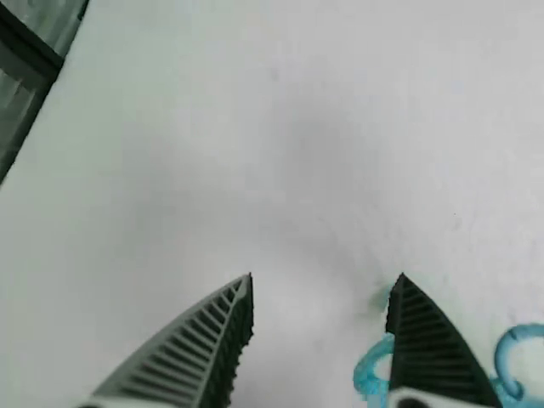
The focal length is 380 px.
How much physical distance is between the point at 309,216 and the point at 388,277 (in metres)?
0.09

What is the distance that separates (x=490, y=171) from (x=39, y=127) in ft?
1.58

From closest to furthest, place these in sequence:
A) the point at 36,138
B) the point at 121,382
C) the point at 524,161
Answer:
the point at 121,382
the point at 524,161
the point at 36,138

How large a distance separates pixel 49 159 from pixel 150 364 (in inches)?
16.69

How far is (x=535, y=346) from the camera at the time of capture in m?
0.29

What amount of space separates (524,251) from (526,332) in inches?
2.48

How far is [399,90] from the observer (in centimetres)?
36.5

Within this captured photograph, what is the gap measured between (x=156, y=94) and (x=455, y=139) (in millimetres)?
308

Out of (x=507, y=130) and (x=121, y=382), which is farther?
(x=507, y=130)

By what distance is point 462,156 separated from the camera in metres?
0.34

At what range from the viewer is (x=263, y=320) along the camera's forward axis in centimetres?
33.5

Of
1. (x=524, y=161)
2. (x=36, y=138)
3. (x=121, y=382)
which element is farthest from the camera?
(x=36, y=138)

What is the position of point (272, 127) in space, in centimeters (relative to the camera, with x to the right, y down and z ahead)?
(0.1, -7.9, 38.3)

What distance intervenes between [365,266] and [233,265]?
0.12 metres

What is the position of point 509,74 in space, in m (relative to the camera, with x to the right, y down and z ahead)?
(0.215, -0.119, 0.347)

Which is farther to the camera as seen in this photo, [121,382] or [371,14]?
[371,14]

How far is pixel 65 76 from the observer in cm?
46.6

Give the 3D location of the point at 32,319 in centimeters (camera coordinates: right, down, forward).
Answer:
(-23.9, 11.3, 38.5)

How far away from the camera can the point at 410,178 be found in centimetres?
34.1

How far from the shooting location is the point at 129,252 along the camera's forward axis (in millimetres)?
381

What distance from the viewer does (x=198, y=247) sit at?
14.41 inches

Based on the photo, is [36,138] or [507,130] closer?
[507,130]

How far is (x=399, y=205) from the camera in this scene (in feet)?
1.11
